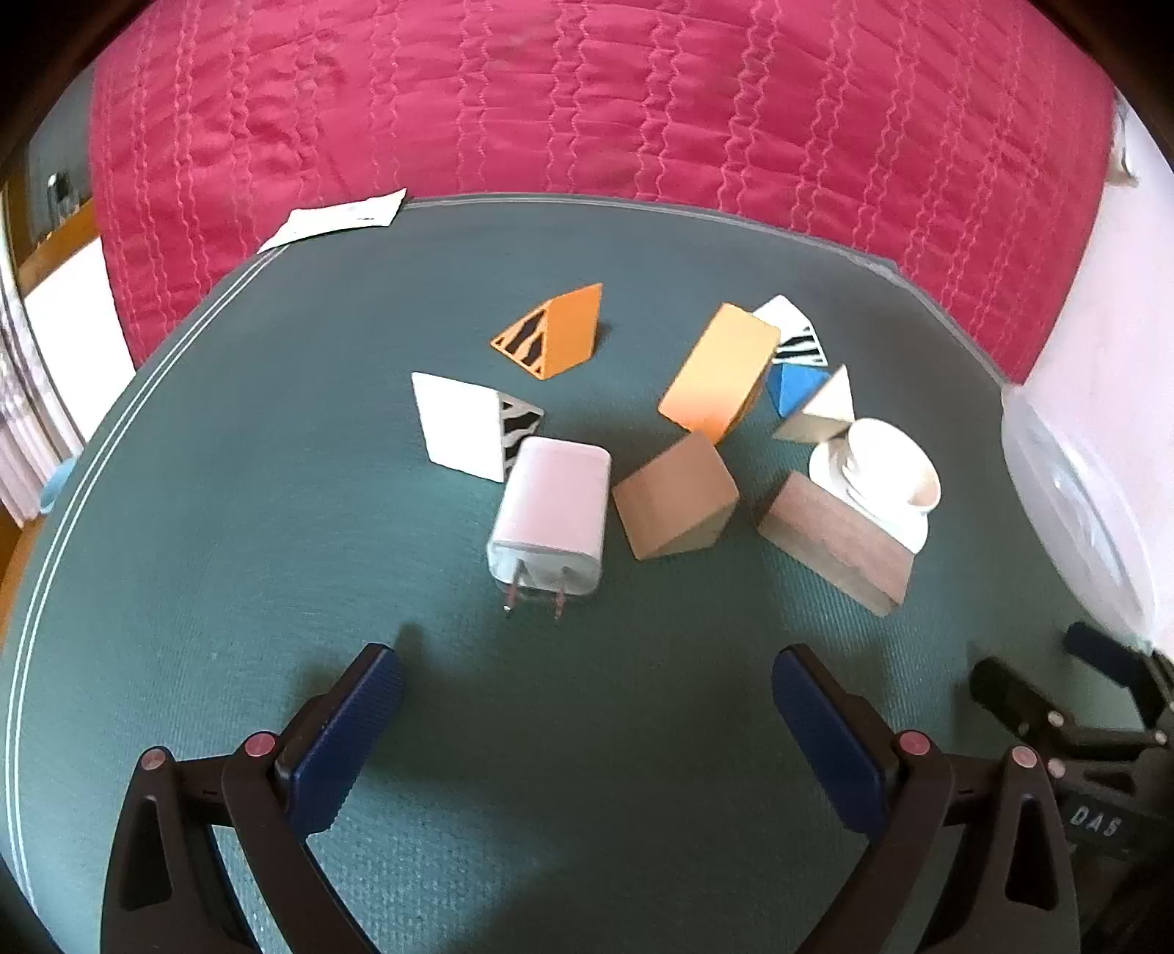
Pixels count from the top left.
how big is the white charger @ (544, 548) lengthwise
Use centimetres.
4.6 centimeters
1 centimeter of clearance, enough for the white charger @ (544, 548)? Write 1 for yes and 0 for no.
0
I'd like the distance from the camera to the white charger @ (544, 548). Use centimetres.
11.4 centimeters
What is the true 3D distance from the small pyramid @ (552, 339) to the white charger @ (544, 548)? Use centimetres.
10.2 centimeters
